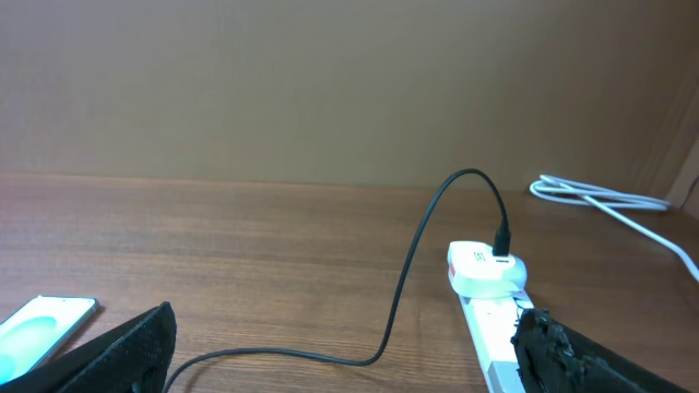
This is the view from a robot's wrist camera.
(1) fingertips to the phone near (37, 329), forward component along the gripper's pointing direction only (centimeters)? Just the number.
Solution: 16.4
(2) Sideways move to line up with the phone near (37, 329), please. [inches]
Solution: 11.0 to the left
